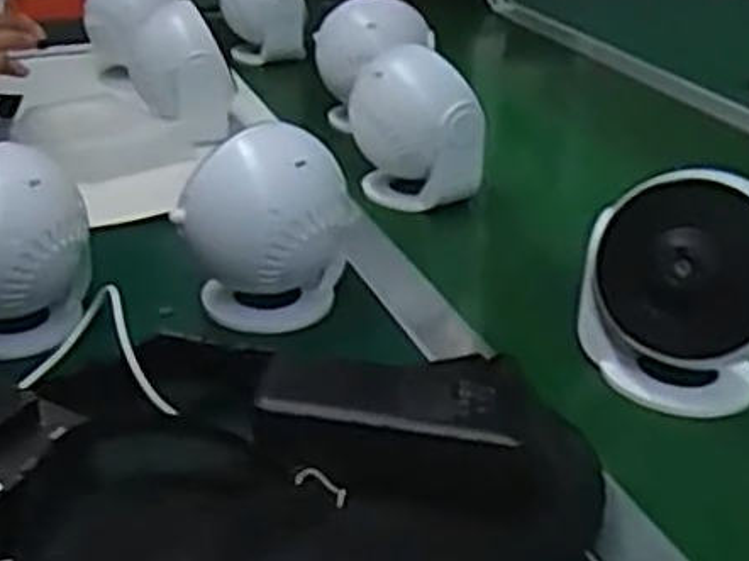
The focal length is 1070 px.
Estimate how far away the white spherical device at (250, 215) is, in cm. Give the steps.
Edges: (260, 122), (260, 335)
Physical size ≈ 13.5 cm
Size in the image = 335 − 122 = 213 px
Depth = focal length × physical size ÷ size in the image = 1070 × 13.5 ÷ 213 = 67.8 cm
